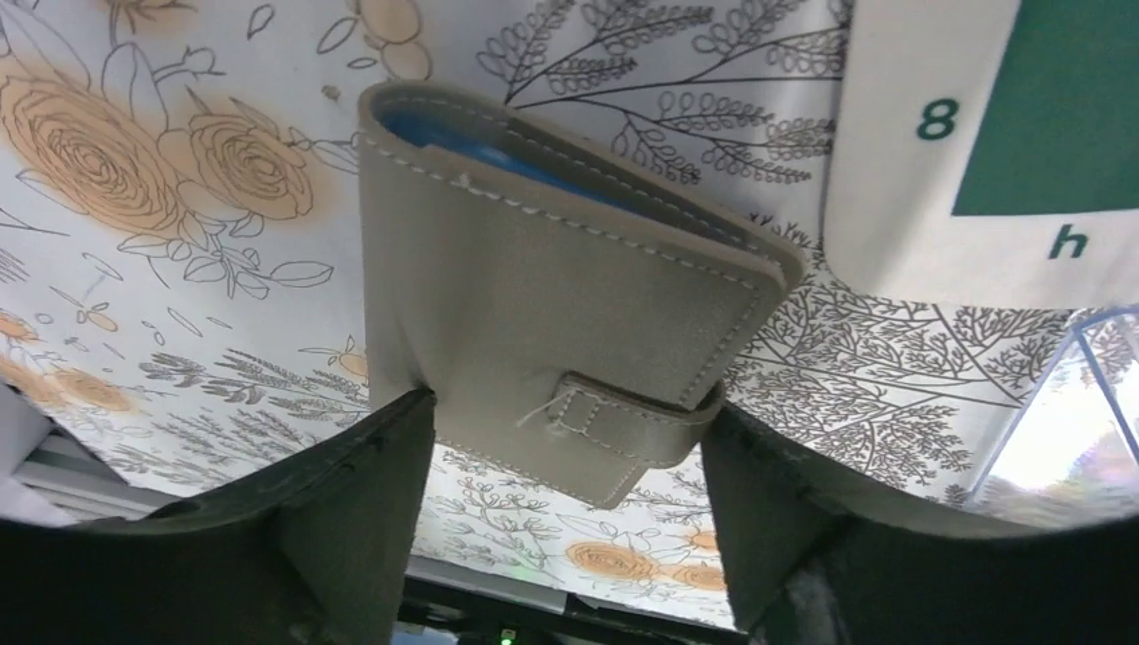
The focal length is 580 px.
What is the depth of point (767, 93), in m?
0.088
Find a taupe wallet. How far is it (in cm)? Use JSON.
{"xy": [567, 305], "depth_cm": 10.1}
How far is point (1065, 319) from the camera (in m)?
0.108
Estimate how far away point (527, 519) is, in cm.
23.2
